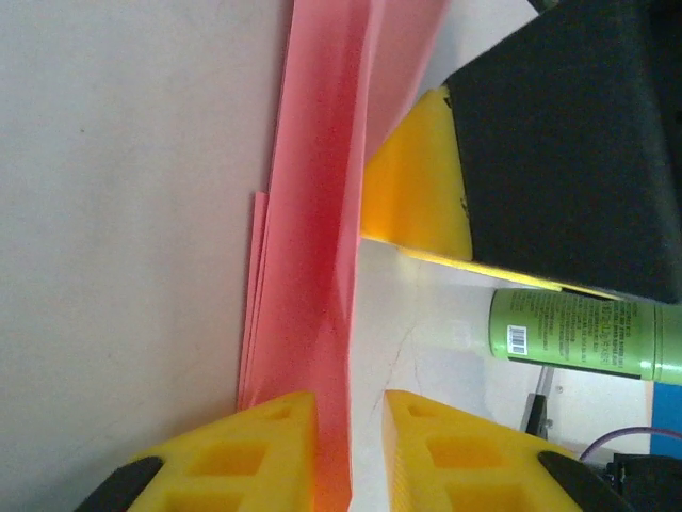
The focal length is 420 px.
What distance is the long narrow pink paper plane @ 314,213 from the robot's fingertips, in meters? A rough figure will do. approx. 0.05 meters
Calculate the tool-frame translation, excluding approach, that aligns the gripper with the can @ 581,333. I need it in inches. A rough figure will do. right by 5 inches, down by 3 inches
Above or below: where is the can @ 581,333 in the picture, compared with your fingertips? above
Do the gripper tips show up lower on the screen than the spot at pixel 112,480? no
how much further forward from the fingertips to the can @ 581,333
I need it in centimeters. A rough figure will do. approx. 13 centimeters
